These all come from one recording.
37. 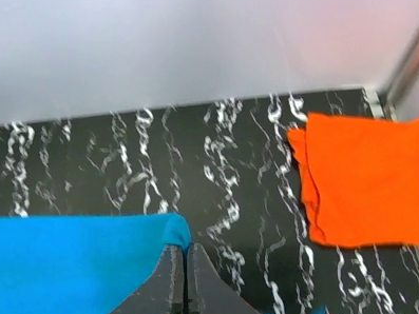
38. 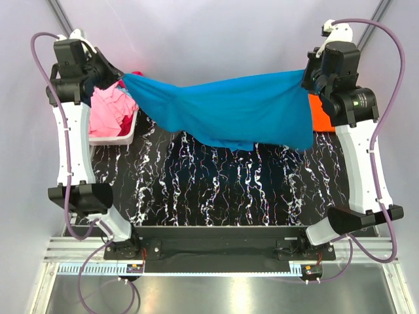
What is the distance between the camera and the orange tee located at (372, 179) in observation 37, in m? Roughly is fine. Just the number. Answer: 0.61
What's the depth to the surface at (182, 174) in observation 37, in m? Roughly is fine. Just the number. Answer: 0.65
